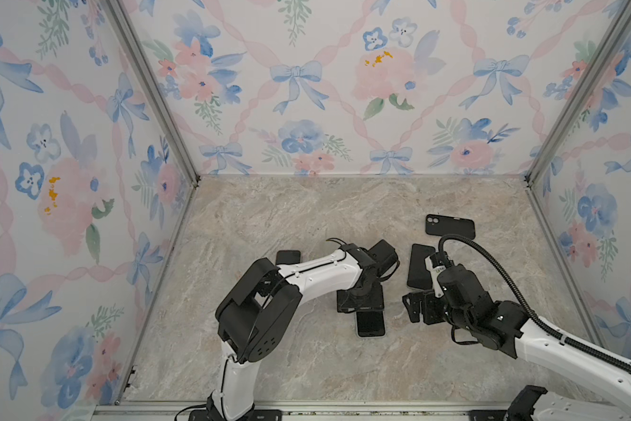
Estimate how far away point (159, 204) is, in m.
1.06
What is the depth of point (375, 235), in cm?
109.1
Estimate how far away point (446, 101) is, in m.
1.05
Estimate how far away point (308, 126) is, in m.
1.11
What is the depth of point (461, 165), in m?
1.24
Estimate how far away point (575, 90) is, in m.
1.00
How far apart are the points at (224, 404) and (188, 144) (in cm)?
83.9
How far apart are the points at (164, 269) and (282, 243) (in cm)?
36.3
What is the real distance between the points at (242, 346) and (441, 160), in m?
0.94
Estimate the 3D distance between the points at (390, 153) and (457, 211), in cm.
29.2
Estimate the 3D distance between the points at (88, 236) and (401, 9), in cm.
87.2
